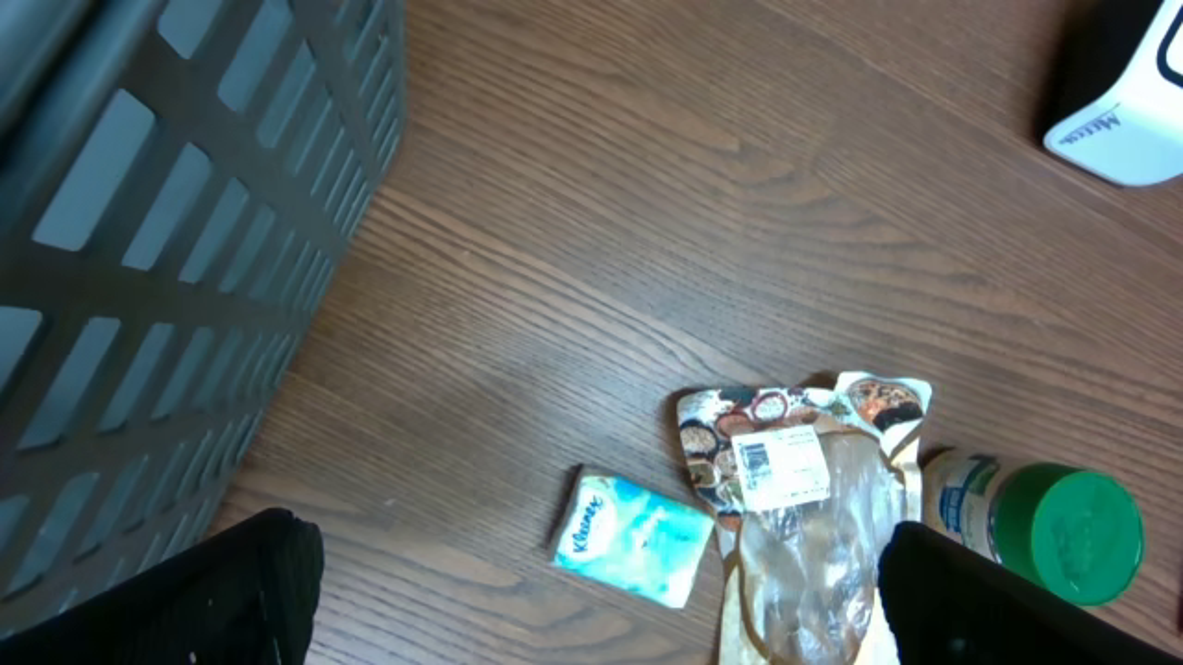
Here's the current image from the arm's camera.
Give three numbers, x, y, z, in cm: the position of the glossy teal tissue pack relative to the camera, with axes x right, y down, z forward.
(1.9, 10.4, 30.9)
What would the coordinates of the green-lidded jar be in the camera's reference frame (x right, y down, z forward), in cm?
(21.9, 8.8, 28.8)
